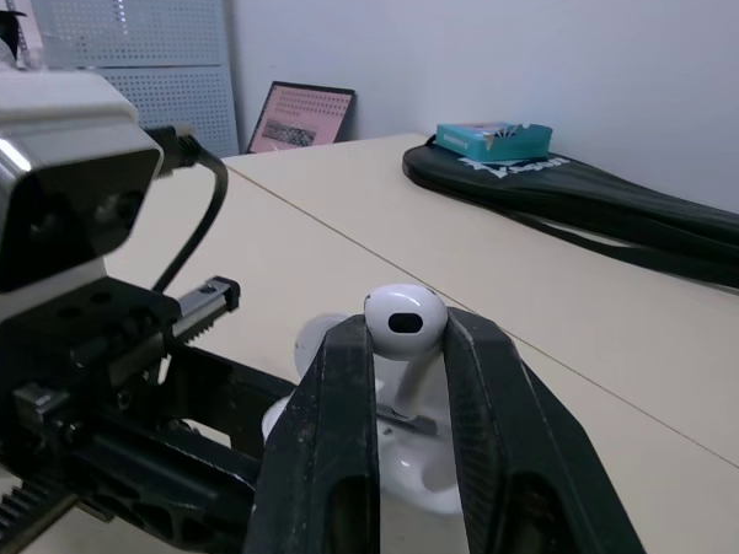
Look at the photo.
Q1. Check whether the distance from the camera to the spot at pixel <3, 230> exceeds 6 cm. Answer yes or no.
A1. yes

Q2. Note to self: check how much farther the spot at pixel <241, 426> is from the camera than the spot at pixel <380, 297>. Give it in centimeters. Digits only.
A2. 4.6

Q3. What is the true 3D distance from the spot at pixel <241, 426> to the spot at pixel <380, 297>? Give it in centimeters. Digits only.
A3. 7.3

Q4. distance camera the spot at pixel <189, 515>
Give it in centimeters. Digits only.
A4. 9.7

